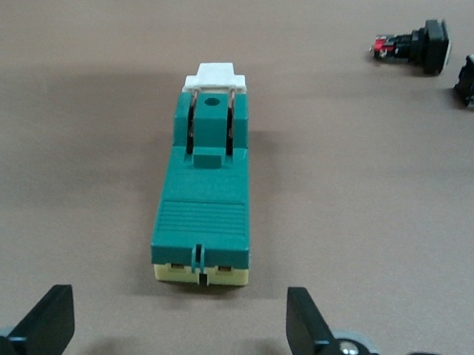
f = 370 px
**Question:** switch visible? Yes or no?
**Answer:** yes

